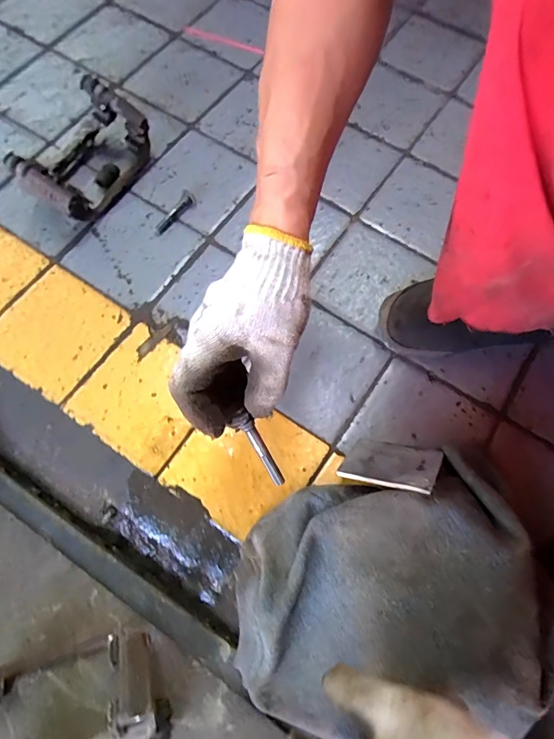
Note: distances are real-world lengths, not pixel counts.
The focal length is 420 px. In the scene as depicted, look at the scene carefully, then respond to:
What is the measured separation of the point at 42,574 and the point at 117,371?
248mm

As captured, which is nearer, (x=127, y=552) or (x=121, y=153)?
(x=127, y=552)

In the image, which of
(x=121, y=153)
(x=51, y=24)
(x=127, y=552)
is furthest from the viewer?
(x=51, y=24)

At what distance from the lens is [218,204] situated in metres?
0.645

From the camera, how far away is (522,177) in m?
0.296

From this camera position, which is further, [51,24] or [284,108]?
[51,24]

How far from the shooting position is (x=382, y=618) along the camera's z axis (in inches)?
14.53

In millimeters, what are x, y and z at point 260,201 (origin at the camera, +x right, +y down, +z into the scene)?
(-11, -123, 320)

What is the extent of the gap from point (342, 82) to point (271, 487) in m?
0.393

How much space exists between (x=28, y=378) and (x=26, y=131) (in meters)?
0.419

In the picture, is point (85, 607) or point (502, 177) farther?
point (85, 607)

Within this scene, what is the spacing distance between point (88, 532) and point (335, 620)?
0.315 m

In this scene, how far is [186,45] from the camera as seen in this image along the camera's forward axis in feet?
2.539

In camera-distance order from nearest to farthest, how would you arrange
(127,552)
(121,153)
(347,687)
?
(347,687) < (127,552) < (121,153)

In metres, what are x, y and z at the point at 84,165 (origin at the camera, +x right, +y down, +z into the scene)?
(-0.291, -0.307, 0.669)

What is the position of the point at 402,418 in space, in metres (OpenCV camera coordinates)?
(0.158, 0.063, 0.518)

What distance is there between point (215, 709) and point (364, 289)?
526 millimetres

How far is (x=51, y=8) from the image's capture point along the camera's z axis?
796mm

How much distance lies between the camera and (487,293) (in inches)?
16.45

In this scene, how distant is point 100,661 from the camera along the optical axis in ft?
1.459

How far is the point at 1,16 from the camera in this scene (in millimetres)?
798

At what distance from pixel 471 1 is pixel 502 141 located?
739 millimetres

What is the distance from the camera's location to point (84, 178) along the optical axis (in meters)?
0.667
